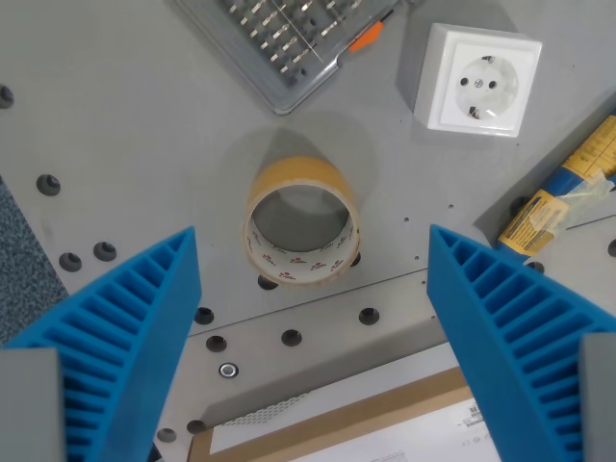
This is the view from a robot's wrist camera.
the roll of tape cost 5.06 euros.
distance camera the grey metal bench at column 115, row 125
Answer in centimeters. 42.4
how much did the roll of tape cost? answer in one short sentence the roll of tape cost 5.06 euros.
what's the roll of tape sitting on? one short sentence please the roll of tape is on the grey table.
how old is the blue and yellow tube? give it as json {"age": null, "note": "can't tell from the photo"}
Work out how far pixel column 177, row 71 is from the camera's viewpoint. Answer in centimeters. 40.8
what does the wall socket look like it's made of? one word plastic
